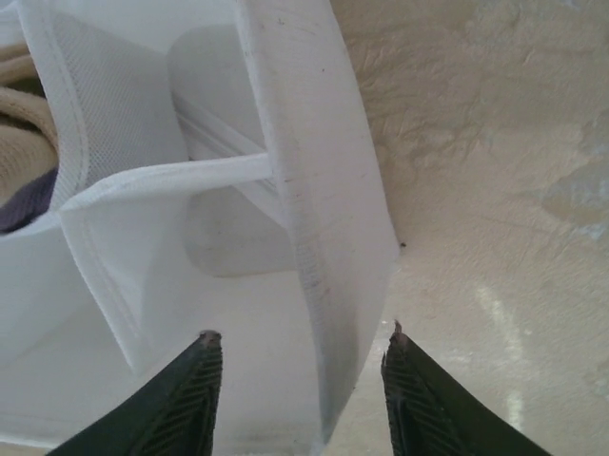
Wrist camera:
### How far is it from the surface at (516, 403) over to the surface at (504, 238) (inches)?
~3.2 inches

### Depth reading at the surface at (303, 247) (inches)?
Its depth is about 3.1 inches.

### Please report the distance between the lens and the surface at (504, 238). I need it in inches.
It's roughly 6.4 inches from the lens.

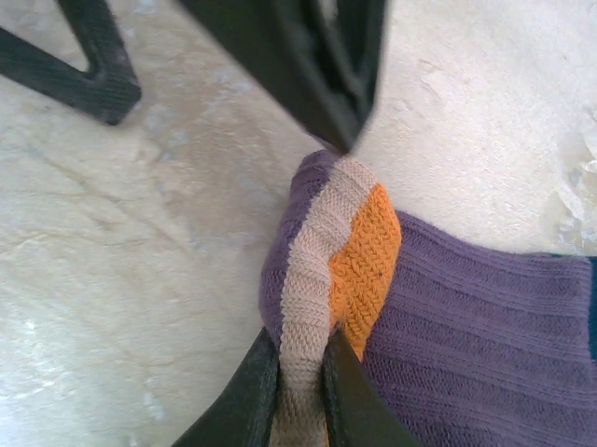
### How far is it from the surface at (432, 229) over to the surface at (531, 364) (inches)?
~2.0 inches

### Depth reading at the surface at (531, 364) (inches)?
Its depth is about 4.6 inches.

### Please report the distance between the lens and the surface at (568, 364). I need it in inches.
It's roughly 4.6 inches from the lens.

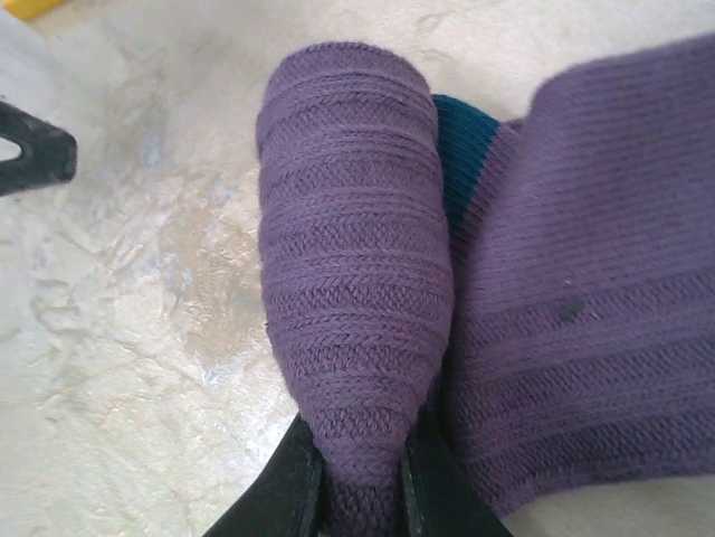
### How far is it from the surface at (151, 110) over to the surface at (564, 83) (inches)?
~6.9 inches

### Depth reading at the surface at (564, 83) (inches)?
Its depth is about 3.7 inches.

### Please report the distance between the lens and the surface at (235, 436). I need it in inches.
It's roughly 5.0 inches from the lens.

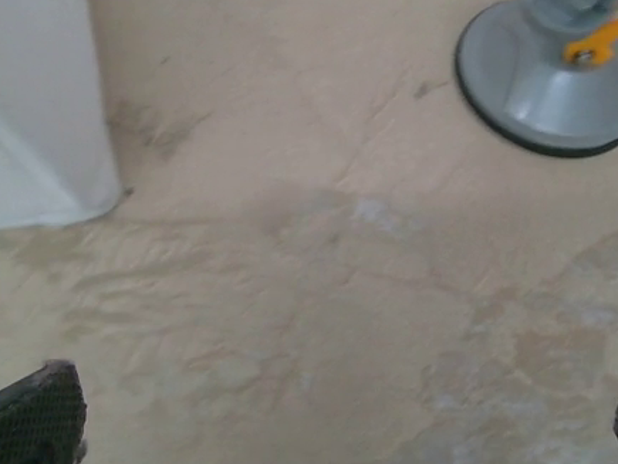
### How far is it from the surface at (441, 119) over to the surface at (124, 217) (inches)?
~4.5 inches

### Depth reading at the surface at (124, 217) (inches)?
Its depth is about 7.3 inches.

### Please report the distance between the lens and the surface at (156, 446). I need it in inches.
It's roughly 6.2 inches from the lens.

